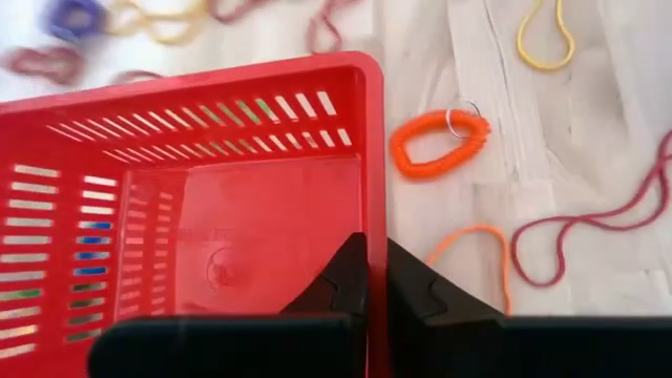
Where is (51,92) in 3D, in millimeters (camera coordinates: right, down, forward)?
(-238, -82, 280)

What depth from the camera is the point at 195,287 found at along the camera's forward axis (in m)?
0.172

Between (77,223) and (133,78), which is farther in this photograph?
(133,78)

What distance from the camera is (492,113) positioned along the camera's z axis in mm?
212

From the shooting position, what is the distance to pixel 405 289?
6.9cm

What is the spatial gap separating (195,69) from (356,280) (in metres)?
0.245

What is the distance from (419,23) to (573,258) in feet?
0.583

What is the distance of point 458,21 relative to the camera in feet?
0.758

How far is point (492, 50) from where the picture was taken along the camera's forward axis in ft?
0.727

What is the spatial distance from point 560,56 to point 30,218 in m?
0.299

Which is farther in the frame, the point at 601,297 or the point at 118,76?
the point at 118,76

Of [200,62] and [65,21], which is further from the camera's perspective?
[65,21]

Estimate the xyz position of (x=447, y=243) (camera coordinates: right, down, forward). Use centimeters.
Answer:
(6.4, 3.0, 19.8)

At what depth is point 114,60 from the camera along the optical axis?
0.906 feet

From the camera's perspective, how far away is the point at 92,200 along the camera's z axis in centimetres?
17.0

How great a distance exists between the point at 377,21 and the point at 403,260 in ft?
0.693

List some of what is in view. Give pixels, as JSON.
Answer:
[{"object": "red slotted plastic basket", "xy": [210, 210]}, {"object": "orange coiled spiral band", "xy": [439, 144]}]

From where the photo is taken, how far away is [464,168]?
0.206m
